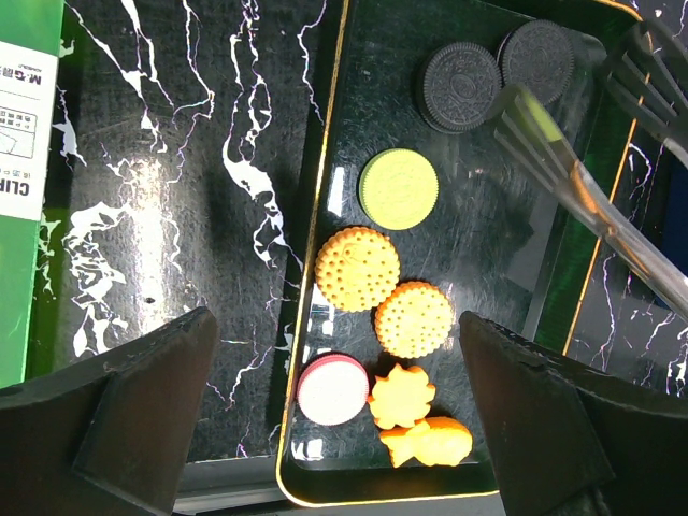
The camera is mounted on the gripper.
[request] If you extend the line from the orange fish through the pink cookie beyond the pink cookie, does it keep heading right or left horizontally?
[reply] left
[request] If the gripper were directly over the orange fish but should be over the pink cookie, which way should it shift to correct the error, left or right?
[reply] left
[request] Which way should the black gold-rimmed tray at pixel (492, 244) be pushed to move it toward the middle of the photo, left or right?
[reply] left
